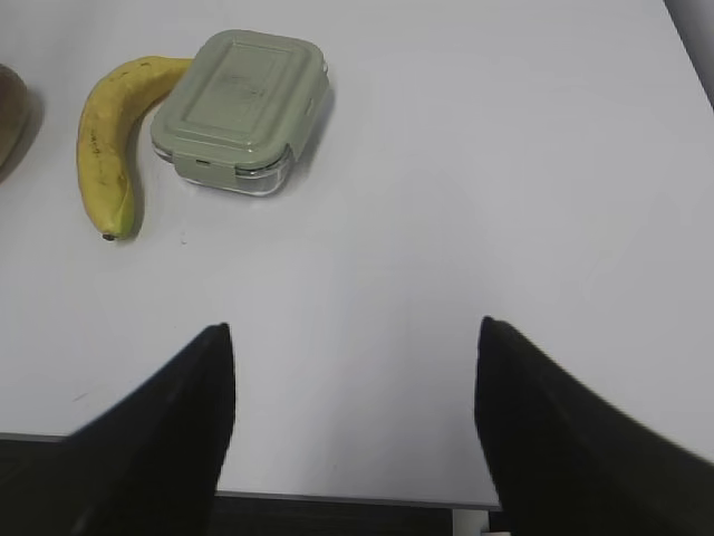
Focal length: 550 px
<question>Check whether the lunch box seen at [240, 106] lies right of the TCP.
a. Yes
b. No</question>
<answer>b</answer>
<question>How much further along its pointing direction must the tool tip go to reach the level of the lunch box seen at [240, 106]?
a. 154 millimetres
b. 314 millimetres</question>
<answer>b</answer>
